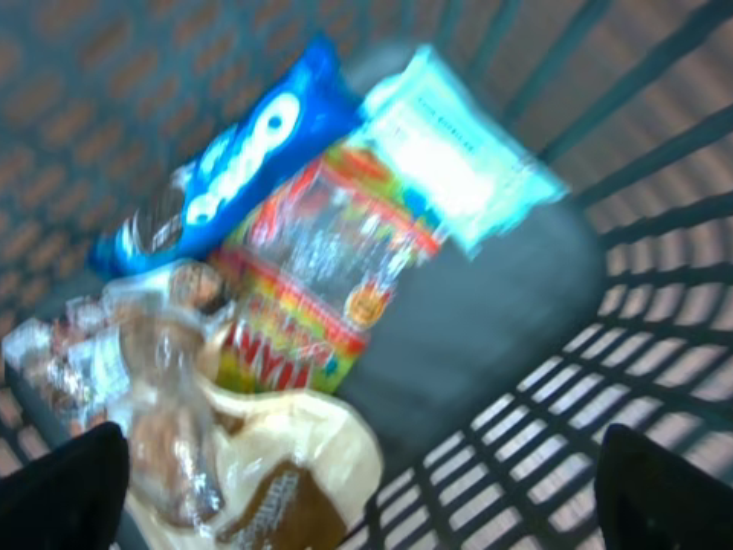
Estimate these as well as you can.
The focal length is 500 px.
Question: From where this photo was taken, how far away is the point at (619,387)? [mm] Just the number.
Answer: 240

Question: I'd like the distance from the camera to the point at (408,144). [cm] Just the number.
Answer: 31

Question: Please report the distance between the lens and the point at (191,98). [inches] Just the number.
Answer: 11

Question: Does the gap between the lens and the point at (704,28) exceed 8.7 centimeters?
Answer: yes

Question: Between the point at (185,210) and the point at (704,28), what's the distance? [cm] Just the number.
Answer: 27

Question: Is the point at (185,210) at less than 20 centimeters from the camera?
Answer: no

